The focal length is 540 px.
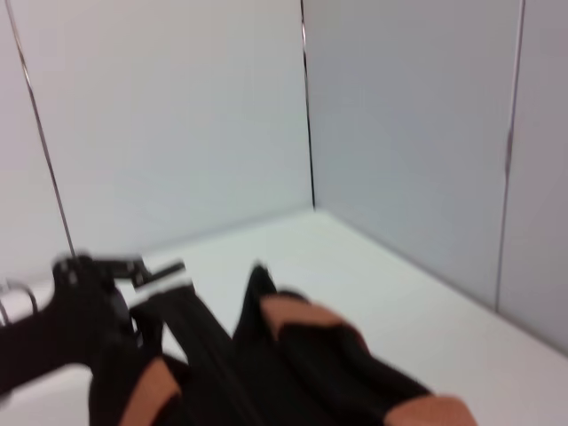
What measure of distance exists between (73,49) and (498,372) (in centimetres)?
60.8

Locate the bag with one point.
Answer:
[301, 373]

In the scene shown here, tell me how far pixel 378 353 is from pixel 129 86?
0.46 m

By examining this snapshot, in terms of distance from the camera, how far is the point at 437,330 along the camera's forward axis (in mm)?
594

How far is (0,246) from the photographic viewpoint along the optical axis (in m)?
0.70

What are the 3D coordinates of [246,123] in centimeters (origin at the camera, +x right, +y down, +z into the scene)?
(-6.5, -13.7, 80.7)

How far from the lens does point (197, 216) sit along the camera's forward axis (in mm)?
817

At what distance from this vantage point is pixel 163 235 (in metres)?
0.80

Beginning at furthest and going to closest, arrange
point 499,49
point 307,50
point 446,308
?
point 307,50
point 446,308
point 499,49

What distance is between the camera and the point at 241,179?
0.83 m

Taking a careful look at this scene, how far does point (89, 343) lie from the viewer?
13.72 inches

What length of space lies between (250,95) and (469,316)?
17.03 inches

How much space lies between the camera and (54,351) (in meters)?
0.35

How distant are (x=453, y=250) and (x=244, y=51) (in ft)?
1.31

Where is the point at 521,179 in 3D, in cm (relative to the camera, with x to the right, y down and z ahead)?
(23.0, -3.5, 53.9)

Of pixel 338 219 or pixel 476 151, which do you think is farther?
pixel 338 219

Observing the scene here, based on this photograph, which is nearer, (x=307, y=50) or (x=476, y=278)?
(x=476, y=278)

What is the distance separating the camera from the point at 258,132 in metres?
0.82
